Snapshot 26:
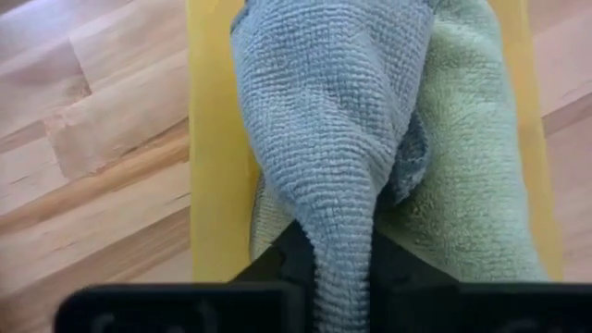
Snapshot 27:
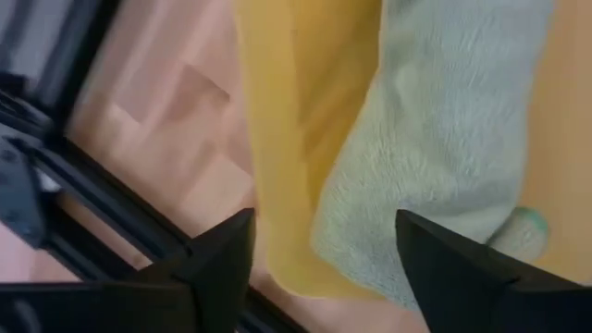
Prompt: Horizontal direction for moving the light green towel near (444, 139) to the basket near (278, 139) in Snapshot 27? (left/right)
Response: Left.

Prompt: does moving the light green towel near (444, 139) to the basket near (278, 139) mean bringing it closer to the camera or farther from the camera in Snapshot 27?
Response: Farther.

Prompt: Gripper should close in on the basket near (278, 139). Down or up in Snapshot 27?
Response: Up.

